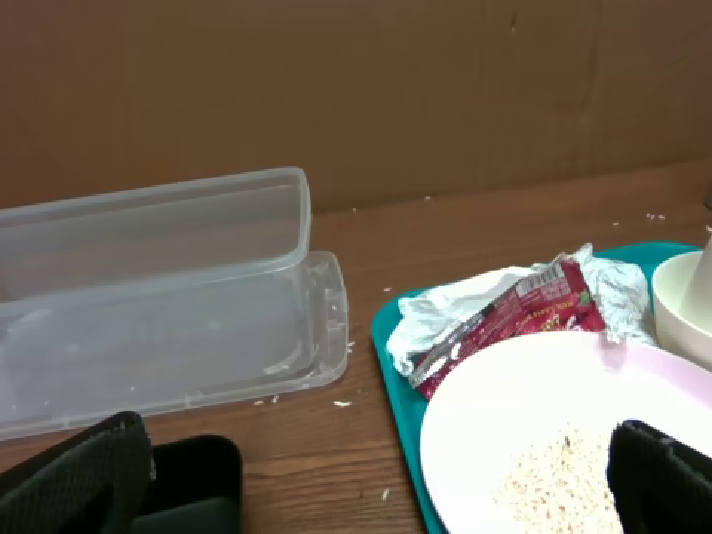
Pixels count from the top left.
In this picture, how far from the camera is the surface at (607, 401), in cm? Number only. 28.6
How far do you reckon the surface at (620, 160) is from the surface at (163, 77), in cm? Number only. 56.7
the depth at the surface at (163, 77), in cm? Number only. 52.8
